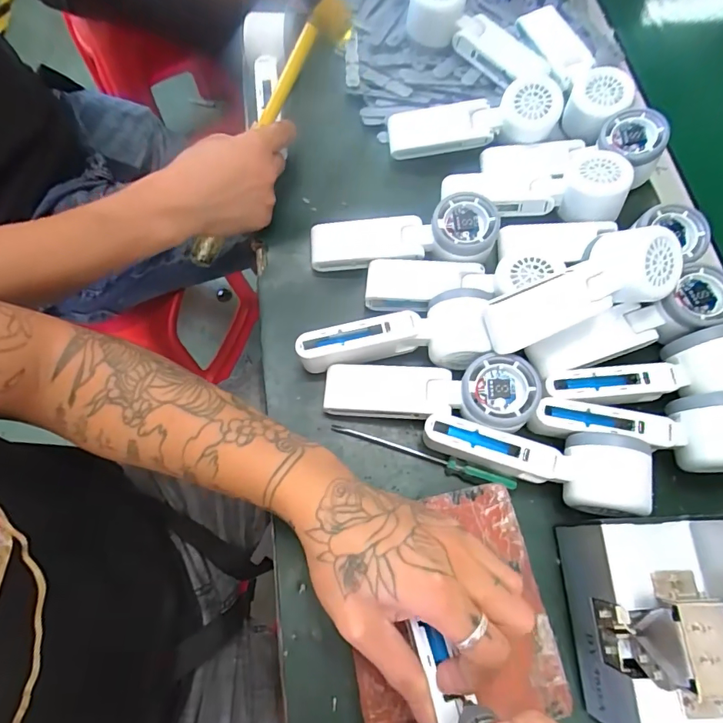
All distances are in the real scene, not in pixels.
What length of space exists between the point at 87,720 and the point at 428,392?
1.087ft

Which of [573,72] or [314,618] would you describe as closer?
[314,618]

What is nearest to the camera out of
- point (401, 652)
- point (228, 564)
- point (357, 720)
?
point (401, 652)

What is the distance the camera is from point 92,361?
0.325 m

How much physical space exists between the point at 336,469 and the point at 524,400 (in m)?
0.151

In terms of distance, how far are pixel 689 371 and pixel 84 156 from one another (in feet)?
2.400

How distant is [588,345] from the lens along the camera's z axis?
39.9 cm

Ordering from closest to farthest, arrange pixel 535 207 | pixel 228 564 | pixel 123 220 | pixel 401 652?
pixel 401 652 → pixel 123 220 → pixel 535 207 → pixel 228 564

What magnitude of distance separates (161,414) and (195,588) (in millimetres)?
244

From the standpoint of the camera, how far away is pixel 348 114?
1.716 feet

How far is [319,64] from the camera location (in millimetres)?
551

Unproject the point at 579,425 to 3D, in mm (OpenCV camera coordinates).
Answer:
(166, 49, 356)

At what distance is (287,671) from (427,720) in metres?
0.121

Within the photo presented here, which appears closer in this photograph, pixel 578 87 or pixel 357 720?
pixel 357 720

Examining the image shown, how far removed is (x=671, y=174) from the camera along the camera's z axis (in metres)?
0.504

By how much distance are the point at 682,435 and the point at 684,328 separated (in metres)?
0.090

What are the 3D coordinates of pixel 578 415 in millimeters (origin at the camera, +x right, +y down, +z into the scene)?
(168, 42, 361)

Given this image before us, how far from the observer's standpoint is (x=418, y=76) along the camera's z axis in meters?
0.523

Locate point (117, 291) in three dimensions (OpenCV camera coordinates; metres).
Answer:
(-0.327, -0.093, 0.624)

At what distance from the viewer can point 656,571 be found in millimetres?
284

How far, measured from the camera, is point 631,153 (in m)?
0.439

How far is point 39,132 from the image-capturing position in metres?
0.576

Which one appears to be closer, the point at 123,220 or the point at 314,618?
the point at 314,618
